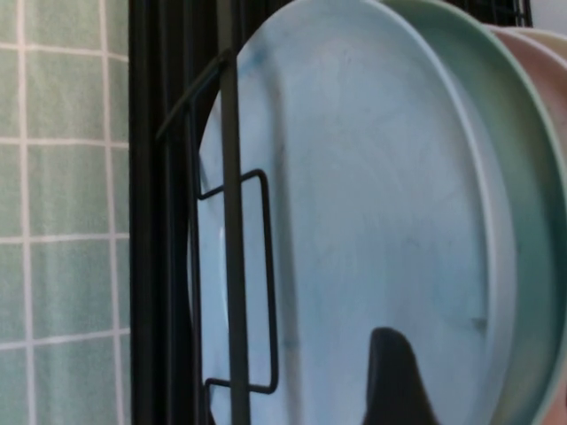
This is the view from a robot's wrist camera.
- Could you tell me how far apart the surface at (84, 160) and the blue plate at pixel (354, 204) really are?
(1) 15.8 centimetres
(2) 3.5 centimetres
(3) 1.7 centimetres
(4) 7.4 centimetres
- 1
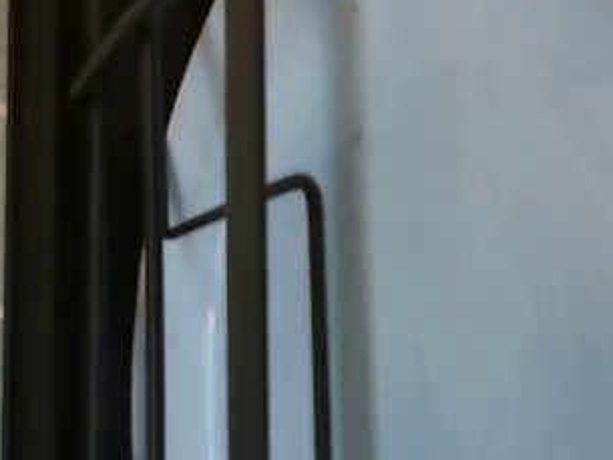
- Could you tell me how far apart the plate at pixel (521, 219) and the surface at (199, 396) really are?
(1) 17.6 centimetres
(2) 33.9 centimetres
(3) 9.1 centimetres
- 3
